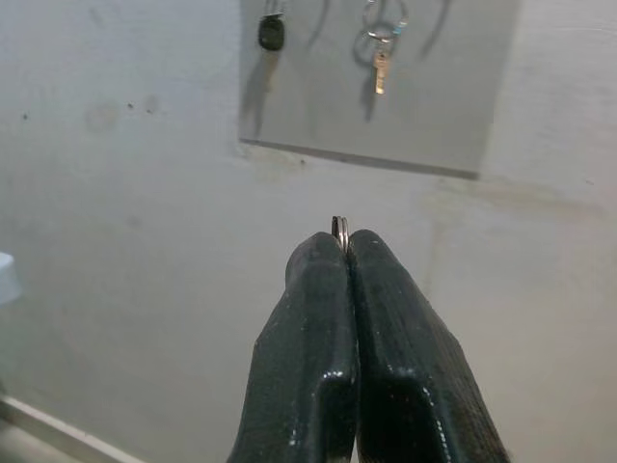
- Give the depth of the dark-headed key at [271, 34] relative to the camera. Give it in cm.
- Looks like 43 centimeters.
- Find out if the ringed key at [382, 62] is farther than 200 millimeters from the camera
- yes
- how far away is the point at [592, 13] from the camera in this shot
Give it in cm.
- 33 centimeters, roughly.
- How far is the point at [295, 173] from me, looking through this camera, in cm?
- That's 49 centimeters.
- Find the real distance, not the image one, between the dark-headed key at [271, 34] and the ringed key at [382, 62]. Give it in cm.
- That's roughly 13 centimeters.
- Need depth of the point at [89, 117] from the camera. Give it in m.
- 0.60 meters from the camera.
